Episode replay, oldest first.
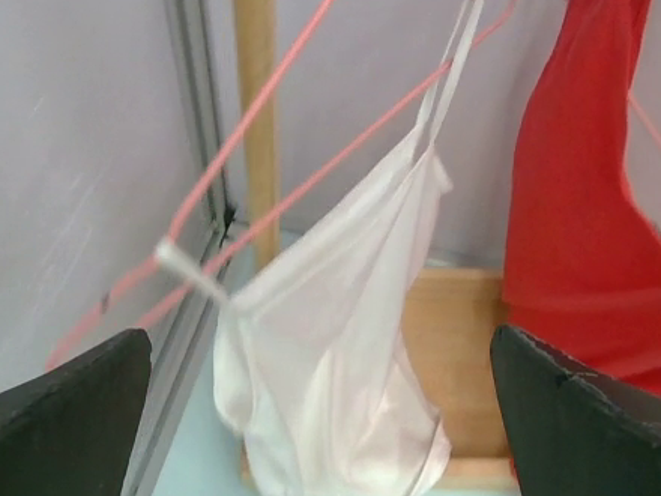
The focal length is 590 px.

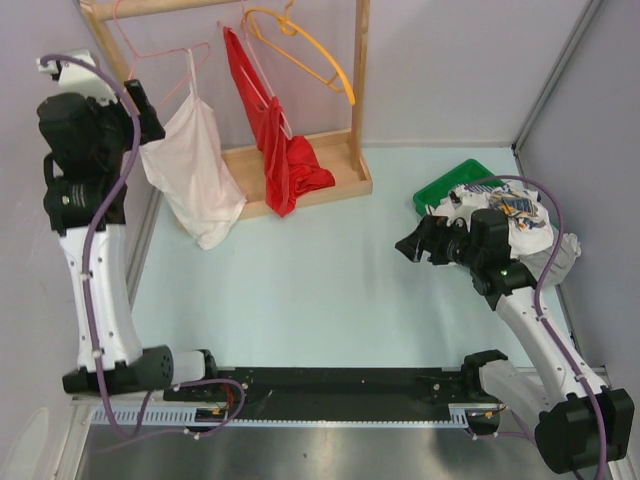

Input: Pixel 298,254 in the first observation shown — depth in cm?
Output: 40.9
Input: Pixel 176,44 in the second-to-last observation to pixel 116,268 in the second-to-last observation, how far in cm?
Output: 22.9
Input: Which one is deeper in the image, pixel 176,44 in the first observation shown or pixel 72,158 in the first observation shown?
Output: pixel 176,44 in the first observation shown
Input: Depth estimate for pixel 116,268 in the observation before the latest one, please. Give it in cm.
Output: 56.7
